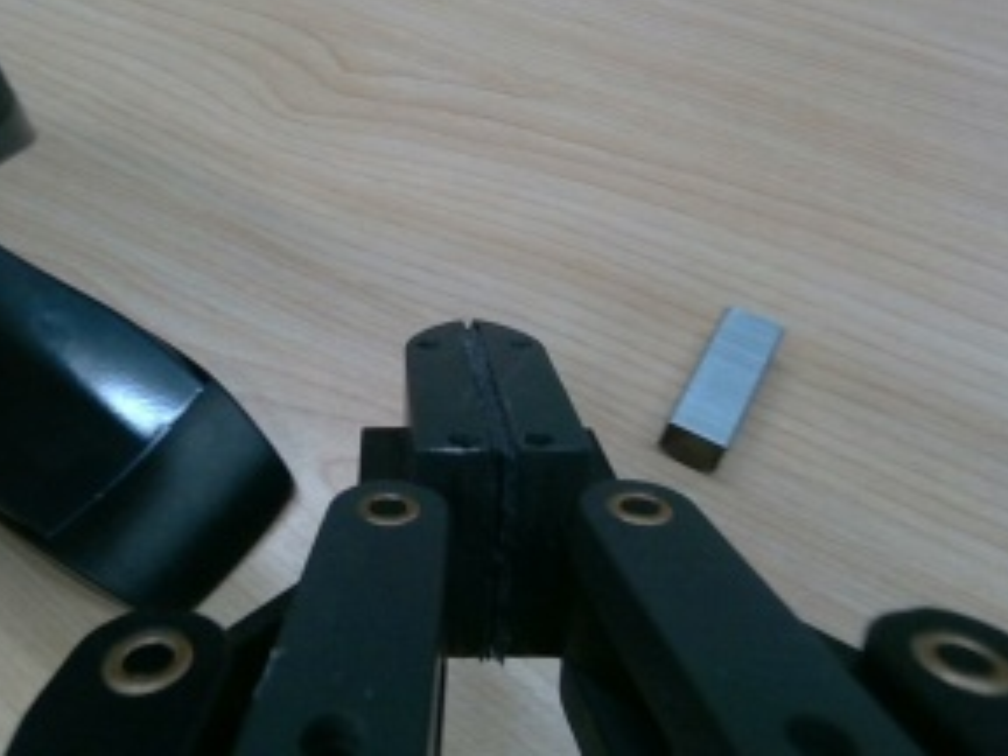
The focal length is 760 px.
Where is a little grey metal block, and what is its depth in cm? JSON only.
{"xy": [729, 376], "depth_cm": 15.8}
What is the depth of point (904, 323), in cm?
17.3
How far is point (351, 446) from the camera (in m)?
0.166
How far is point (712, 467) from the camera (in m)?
0.154
